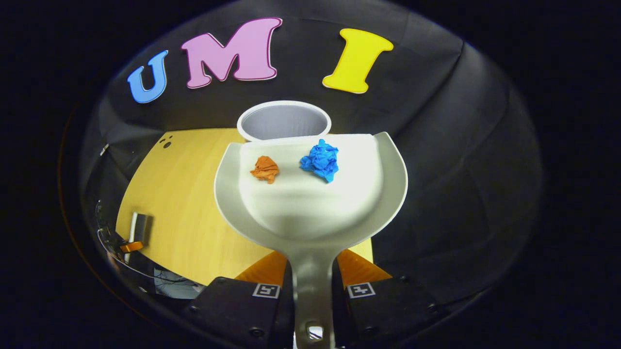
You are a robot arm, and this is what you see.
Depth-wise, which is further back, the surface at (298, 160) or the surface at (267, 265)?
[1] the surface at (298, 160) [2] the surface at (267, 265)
1
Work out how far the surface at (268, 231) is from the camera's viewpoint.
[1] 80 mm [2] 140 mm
2
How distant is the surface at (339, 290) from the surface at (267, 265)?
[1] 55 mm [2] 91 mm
1
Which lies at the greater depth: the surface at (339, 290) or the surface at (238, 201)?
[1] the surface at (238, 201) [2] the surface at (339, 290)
1
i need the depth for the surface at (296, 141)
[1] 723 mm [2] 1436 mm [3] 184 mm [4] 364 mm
3
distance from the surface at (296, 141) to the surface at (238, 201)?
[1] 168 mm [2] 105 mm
2
